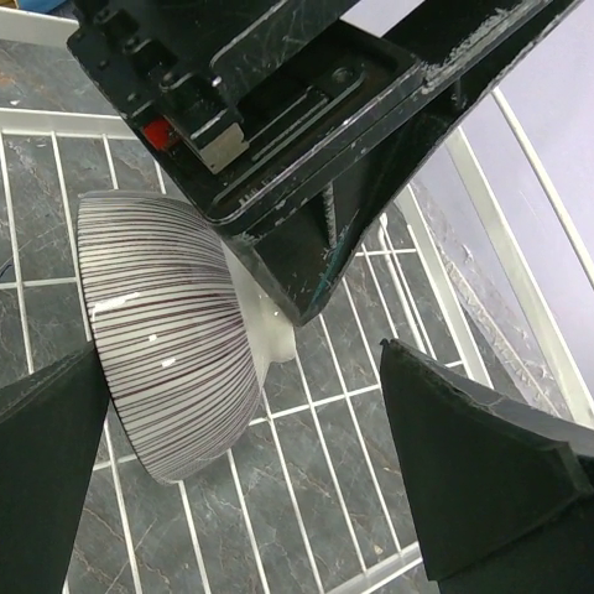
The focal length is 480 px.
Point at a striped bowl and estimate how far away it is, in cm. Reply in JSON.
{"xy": [183, 365], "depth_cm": 13.3}
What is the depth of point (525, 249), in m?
0.371
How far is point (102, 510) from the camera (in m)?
0.231
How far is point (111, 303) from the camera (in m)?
0.129
